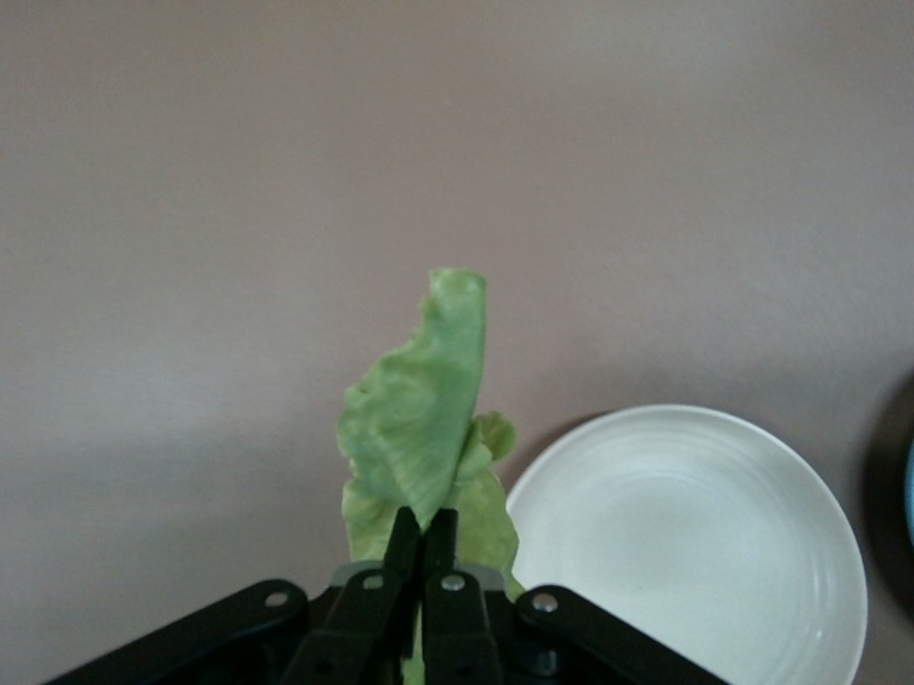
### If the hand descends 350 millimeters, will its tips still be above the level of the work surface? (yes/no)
No

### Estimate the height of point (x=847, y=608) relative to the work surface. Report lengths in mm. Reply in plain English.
Its height is 23 millimeters.

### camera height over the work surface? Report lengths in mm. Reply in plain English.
The camera is at 327 millimeters.

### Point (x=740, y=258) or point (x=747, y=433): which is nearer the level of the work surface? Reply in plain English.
Point (x=740, y=258) is lower.

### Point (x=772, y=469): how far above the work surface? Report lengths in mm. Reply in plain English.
Its height is 19 millimeters.

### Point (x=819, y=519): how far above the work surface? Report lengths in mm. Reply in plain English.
Its height is 22 millimeters.

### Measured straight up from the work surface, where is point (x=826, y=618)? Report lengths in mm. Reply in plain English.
Its height is 18 millimeters.

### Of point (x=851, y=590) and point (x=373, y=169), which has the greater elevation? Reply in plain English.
It's point (x=851, y=590).

